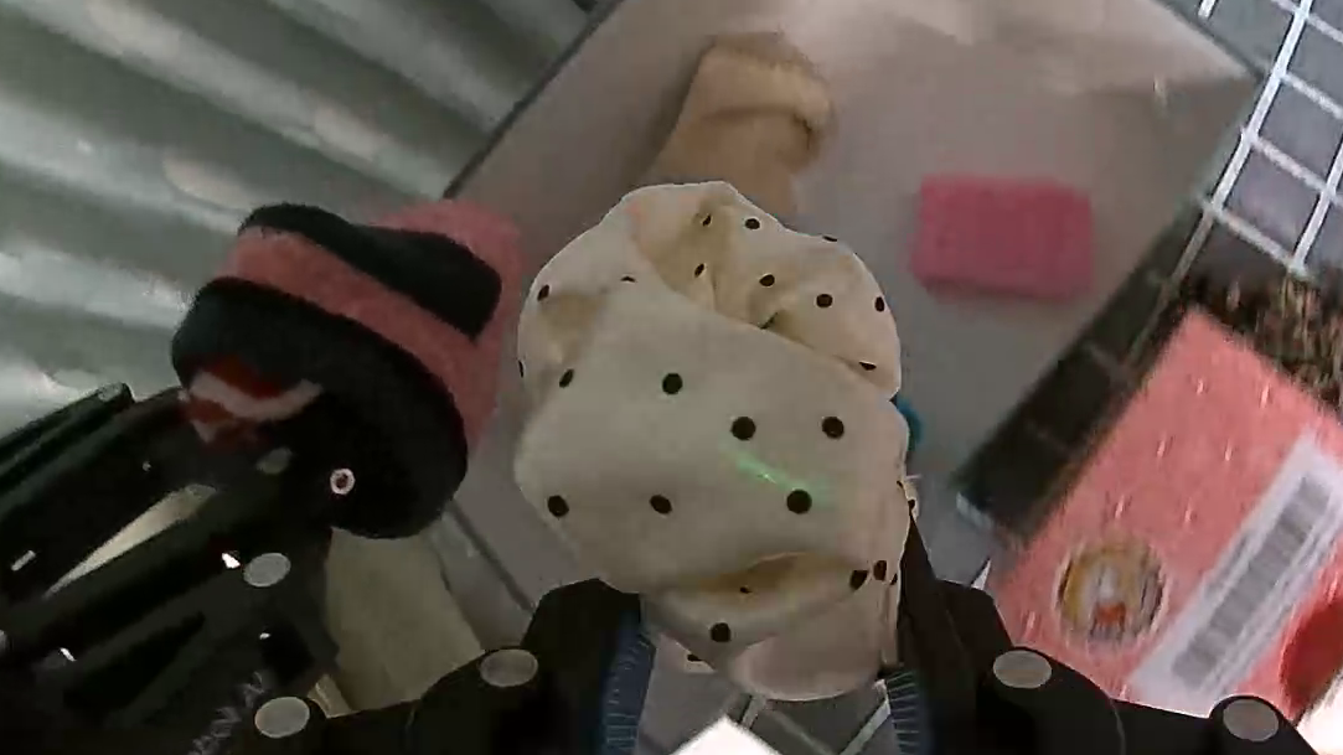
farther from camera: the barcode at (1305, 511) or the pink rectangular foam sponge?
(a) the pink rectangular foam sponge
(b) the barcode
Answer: (a) the pink rectangular foam sponge
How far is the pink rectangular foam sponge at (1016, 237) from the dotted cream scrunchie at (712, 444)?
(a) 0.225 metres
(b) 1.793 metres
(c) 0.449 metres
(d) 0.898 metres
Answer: (a) 0.225 metres
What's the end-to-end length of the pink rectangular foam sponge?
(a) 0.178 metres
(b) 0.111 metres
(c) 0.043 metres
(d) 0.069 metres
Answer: (d) 0.069 metres
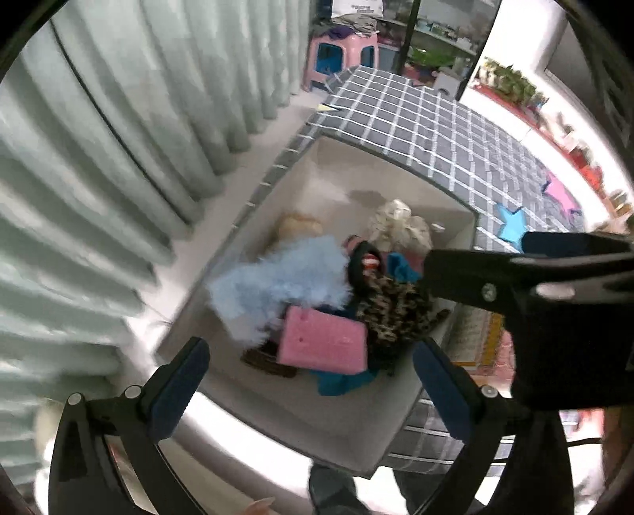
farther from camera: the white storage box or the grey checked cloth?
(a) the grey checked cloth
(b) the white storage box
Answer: (a) the grey checked cloth
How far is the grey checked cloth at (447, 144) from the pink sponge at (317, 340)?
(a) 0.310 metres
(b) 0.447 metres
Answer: (b) 0.447 metres
